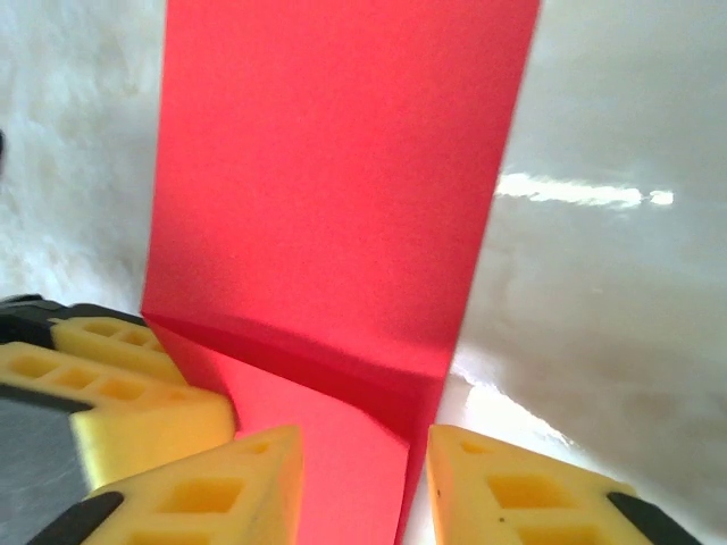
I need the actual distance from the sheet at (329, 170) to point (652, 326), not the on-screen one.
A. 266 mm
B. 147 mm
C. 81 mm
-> C.
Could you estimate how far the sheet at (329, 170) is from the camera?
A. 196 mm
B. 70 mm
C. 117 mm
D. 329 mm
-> C.
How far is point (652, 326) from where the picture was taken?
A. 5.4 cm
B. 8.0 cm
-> B.
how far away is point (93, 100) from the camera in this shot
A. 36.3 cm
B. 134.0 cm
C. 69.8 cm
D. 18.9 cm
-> D.
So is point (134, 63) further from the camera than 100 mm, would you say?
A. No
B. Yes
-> B.
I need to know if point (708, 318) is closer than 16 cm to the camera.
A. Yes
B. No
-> A.
